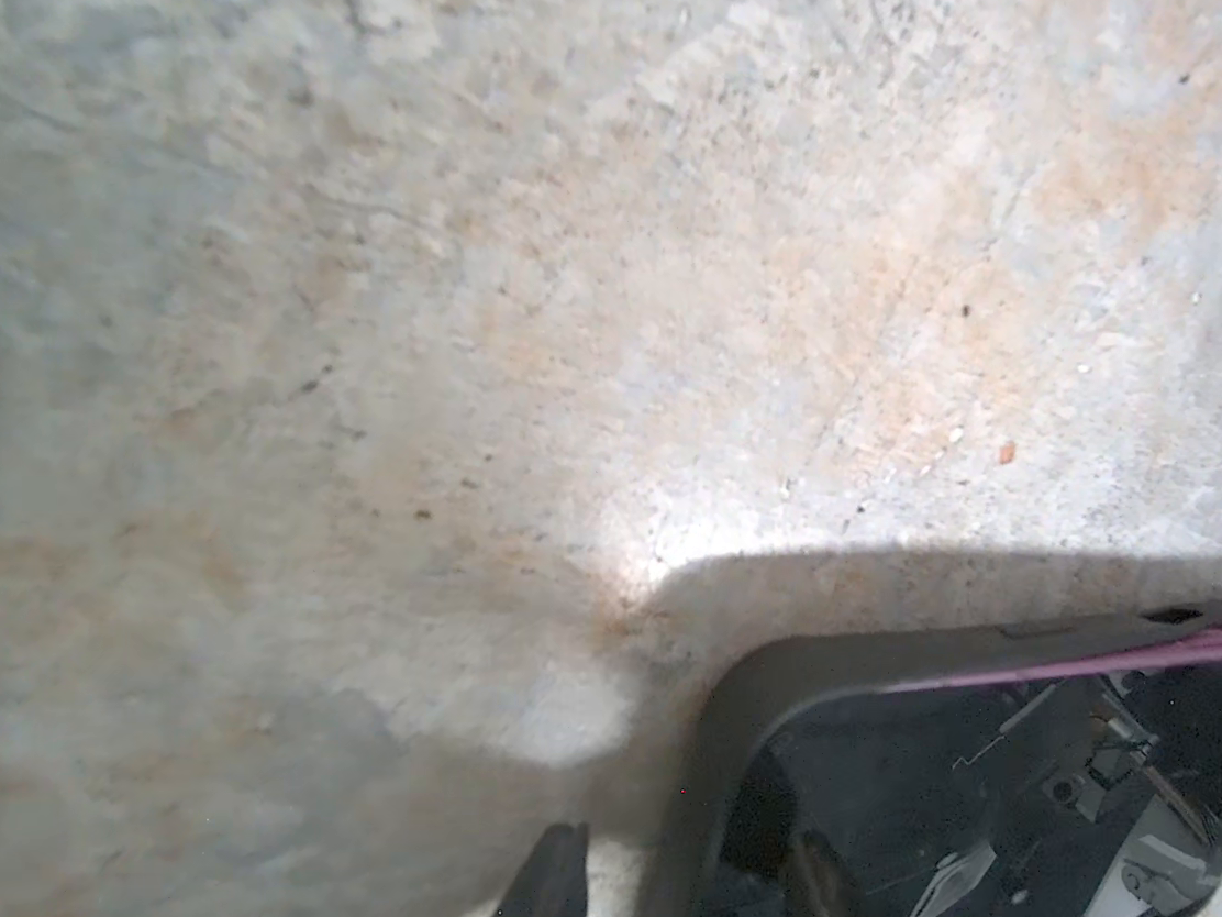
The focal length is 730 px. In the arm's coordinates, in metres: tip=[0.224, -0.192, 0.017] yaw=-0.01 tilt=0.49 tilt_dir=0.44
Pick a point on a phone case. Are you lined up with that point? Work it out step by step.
Phone case: pixel (710, 766)
Spot straight below the gripper: (672, 852)
Offset right in the image ≈ 0.005 m
Offset up in the image ≈ 0.010 m
Image right, in the arm's axes = (cos(yaw), sin(yaw)) = (cos(-0.01), sin(-0.01)) = (1.000, -0.010)
Image up, in the arm's axes = (-sin(yaw), cos(yaw)) = (0.010, 1.000)
Move = offset right × image right + offset up × image up = 0.005 × (1.000, -0.010) + 0.010 × (0.010, 1.000) = (0.005, 0.010) m
Goal = tip + move = (0.224, -0.192) + (0.005, 0.010) = (0.229, -0.182) m
Length of the move = √(0.005² + 0.010²) = 0.011 m
Lined up (within 0.02 m)? 0.011 < 0.02, so yes
